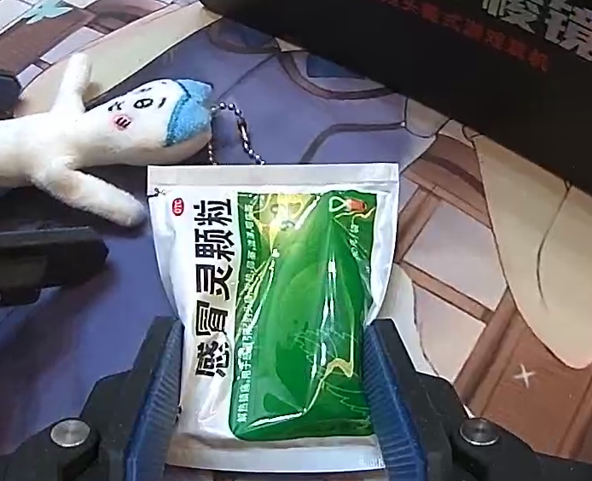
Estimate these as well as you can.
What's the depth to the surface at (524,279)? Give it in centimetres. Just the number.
14.8
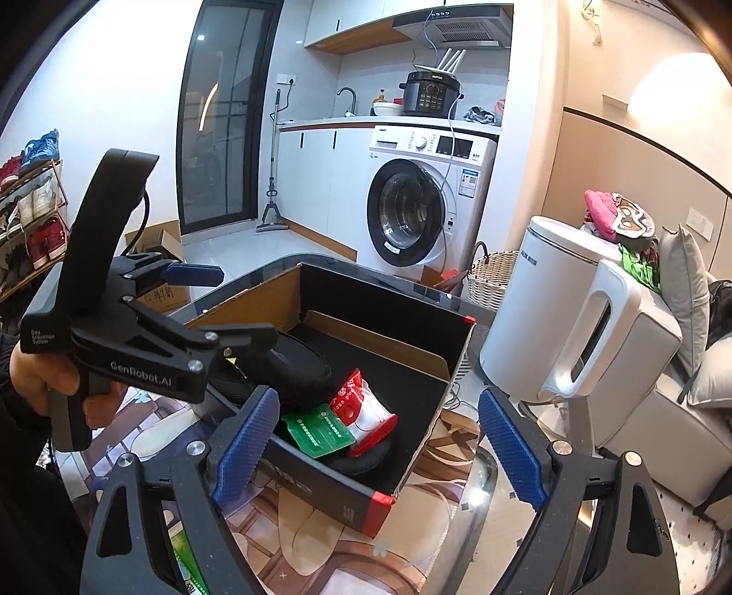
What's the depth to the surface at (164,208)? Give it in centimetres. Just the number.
107.0
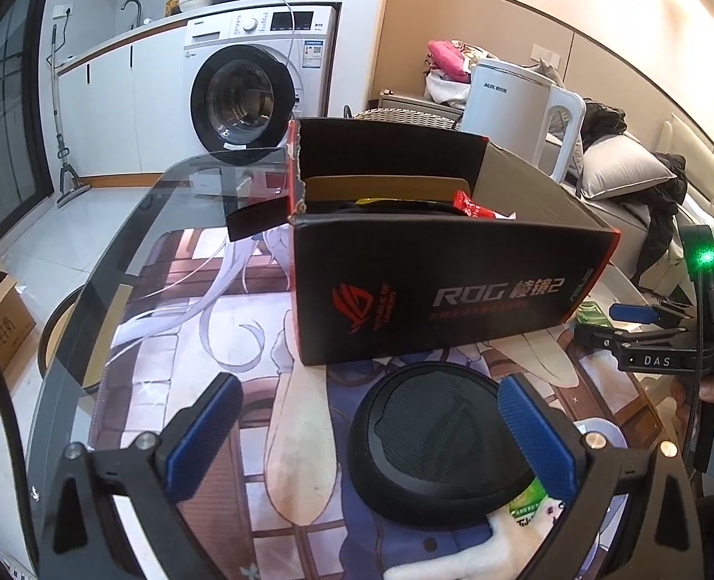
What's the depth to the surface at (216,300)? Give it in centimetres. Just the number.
22.5
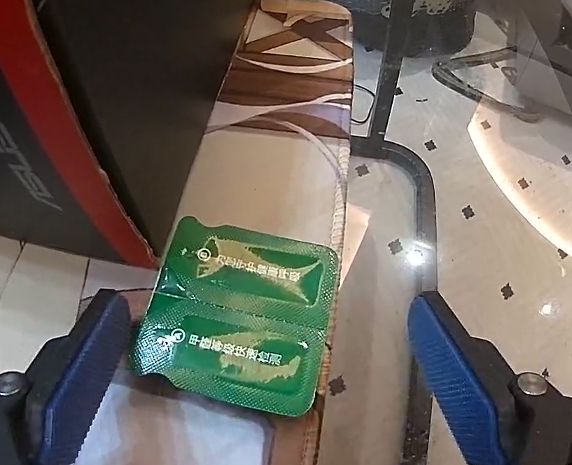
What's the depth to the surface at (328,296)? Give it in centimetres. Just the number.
12.0
